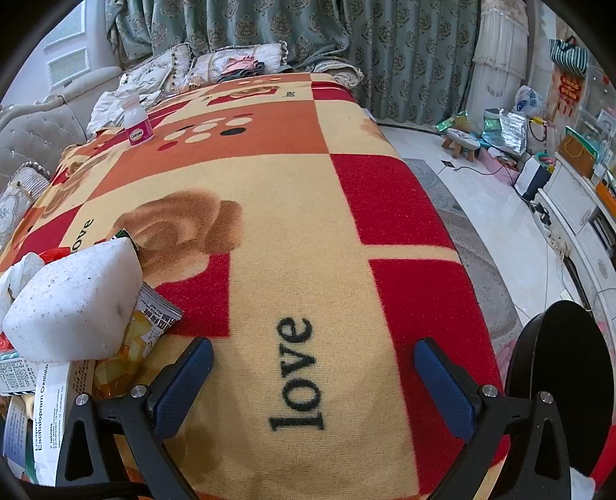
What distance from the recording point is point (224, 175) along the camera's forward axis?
0.201 metres

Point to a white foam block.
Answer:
(77,304)

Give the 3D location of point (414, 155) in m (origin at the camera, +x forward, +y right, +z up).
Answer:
(1.261, 0.661, 0.746)

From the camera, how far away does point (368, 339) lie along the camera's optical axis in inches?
4.43

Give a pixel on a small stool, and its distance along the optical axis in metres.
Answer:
[462, 140], 1.195 metres

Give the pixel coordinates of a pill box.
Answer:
(52,419)

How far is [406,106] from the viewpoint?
5.114 feet

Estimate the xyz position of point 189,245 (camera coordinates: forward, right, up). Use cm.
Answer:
(15.1, -8.4, 2.0)

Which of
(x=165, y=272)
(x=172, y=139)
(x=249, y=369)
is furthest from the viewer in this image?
(x=172, y=139)

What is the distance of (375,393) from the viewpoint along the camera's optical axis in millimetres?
97

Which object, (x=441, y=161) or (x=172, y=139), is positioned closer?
(x=172, y=139)

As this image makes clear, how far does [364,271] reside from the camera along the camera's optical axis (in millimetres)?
136

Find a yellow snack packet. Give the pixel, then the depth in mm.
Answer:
(135, 339), 95 mm

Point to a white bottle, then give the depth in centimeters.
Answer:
[137,121], 27.4 centimeters

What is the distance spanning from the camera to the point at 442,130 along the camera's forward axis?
4.820ft

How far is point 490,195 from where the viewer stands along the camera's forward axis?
1.054 metres

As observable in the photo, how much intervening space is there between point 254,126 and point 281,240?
0.762 ft

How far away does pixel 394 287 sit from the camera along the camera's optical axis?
0.129m

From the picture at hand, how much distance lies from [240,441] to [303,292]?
0.274 ft

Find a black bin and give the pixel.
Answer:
[562, 385]

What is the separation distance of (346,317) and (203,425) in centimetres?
9.1

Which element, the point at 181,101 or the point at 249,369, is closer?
the point at 249,369

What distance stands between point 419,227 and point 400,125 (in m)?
2.014
